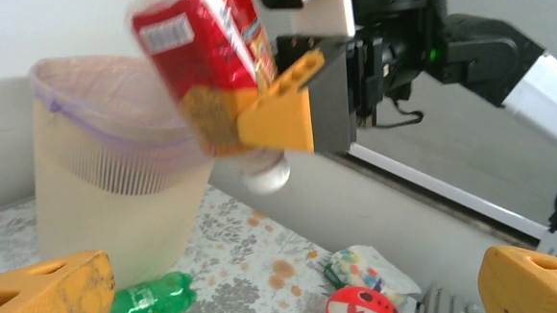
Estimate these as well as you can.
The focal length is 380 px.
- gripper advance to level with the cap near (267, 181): 4.9in
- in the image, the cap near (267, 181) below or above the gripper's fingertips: above
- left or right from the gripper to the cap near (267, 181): left
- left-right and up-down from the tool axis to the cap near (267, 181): left 0.6in, down 2.3in
